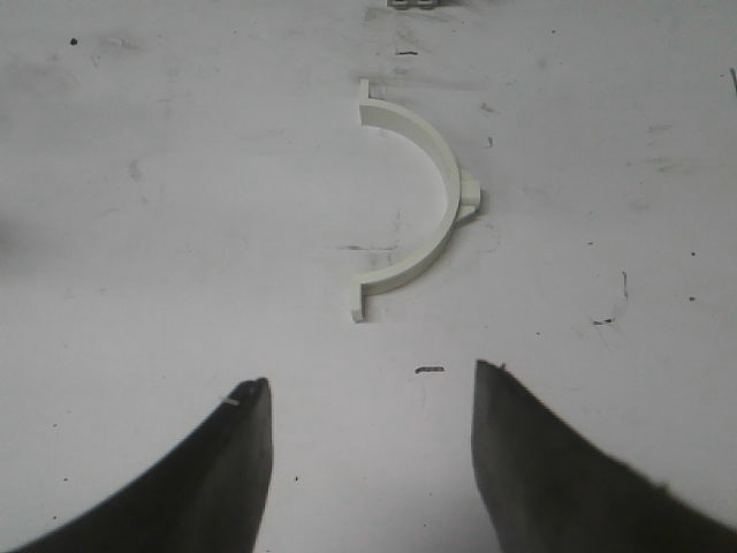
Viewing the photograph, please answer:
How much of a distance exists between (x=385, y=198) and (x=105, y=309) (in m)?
0.176

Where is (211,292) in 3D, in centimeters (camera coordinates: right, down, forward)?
(-8.9, 1.7, 33.1)

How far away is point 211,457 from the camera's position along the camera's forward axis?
0.271 feet

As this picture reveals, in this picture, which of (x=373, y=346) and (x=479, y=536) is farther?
(x=373, y=346)

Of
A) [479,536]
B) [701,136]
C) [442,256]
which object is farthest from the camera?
[701,136]

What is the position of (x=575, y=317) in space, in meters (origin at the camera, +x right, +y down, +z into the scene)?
(0.116, 0.030, 0.314)

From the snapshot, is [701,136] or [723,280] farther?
[701,136]

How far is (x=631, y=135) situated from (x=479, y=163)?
0.315ft

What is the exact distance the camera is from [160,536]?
65 mm

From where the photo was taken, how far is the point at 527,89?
0.374m

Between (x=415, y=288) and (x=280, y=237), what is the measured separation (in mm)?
87

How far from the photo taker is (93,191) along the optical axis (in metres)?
0.360

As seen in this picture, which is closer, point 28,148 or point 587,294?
point 587,294

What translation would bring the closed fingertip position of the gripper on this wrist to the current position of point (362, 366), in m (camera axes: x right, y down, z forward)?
(-0.004, 0.025, 0.193)

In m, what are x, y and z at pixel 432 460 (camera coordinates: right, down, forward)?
(0.034, 0.100, 0.289)

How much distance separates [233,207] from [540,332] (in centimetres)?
19.6

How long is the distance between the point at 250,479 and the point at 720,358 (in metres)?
0.292

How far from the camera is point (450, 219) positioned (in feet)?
1.054

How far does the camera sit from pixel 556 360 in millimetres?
305

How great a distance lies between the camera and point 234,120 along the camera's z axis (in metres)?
0.376

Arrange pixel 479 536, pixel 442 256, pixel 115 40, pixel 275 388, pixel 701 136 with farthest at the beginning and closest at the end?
1. pixel 115 40
2. pixel 701 136
3. pixel 442 256
4. pixel 275 388
5. pixel 479 536

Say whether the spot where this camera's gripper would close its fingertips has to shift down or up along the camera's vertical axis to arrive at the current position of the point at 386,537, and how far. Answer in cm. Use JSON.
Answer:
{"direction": "down", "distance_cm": 10.1}

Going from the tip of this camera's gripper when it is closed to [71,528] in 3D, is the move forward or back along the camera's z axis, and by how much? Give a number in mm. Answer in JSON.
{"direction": "back", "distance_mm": 49}

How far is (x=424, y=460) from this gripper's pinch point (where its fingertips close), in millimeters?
188

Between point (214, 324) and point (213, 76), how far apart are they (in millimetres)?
177

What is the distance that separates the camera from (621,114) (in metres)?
0.362

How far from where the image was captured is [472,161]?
0.355 meters
